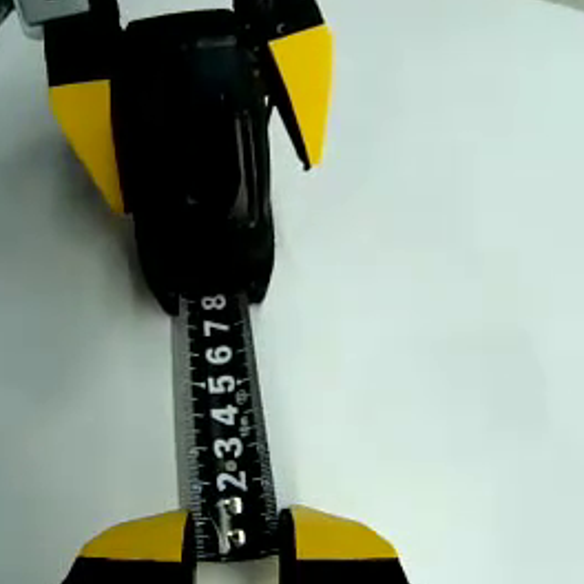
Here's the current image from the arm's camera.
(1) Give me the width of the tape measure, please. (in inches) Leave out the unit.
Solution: 1.0
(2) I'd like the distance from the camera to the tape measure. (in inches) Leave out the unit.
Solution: 4.6
